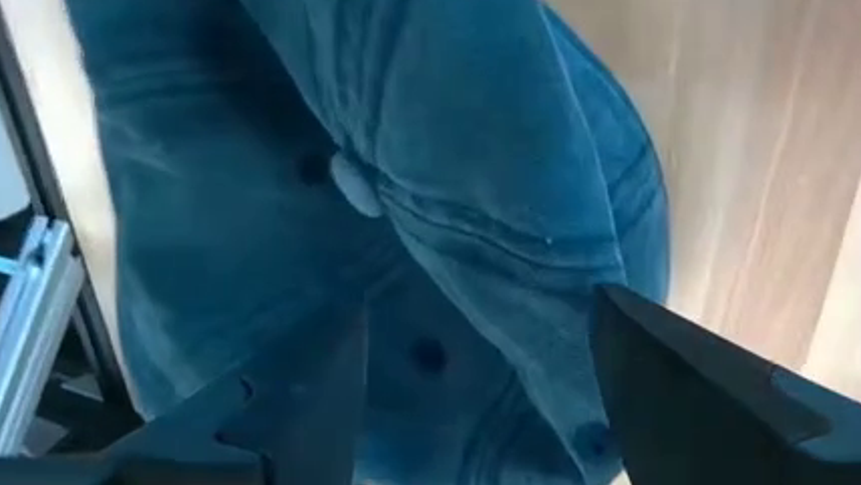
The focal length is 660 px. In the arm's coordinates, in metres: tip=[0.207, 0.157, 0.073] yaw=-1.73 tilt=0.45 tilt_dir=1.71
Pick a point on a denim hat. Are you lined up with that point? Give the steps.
Denim hat: at (385, 170)
Spot straight below the gripper: (513, 295)
Offset right in the image ≈ -0.028 m
Offset up in the image ≈ 0.017 m
Image right, in the arm's axes = (cos(yaw), sin(yaw)) = (cos(-1.73), sin(-1.73)) = (-0.159, -0.987)
Image up, in the arm's axes = (-sin(yaw), cos(yaw)) = (0.987, -0.159)
Move = offset right × image right + offset up × image up = -0.028 × (-0.159, -0.987) + 0.017 × (0.987, -0.159) = (0.021, 0.025) m
Target = tip + move = (0.207, 0.157) + (0.021, 0.025) = (0.228, 0.182) m
Length of the move = √(0.021² + 0.025²) = 0.033 m
Lined up (within 0.02 m)? 0.033 ≥ 0.02, so no
